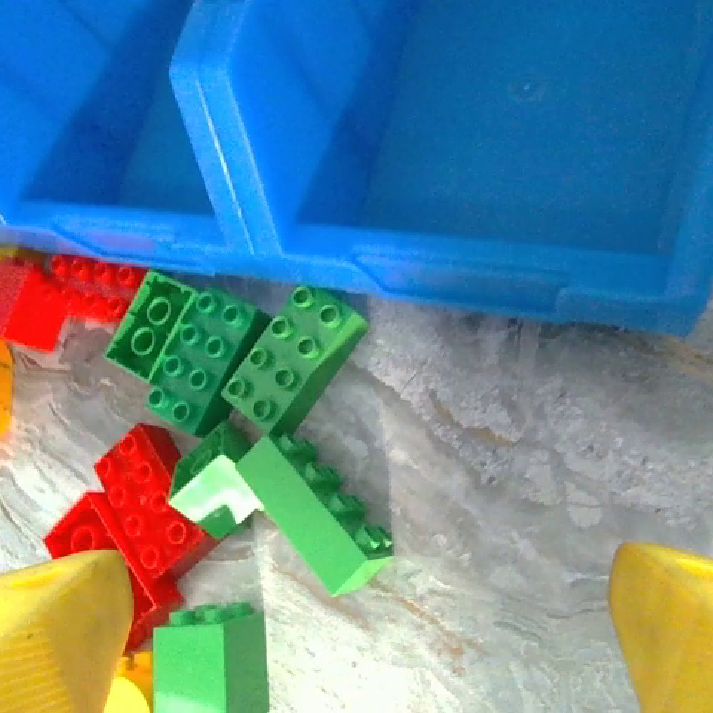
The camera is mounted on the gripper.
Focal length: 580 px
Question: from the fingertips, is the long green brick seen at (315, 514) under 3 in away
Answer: No.

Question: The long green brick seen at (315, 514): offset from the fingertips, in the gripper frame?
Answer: 0.7 in left; 2.8 in down; 3.9 in forward.

